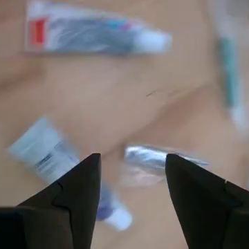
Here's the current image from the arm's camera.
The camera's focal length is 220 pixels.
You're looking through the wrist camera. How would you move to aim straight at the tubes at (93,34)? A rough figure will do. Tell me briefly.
You'd go 0.03m left and 0.06m up.
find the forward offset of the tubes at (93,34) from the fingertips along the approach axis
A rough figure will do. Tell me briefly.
0.08m in the pointing direction.
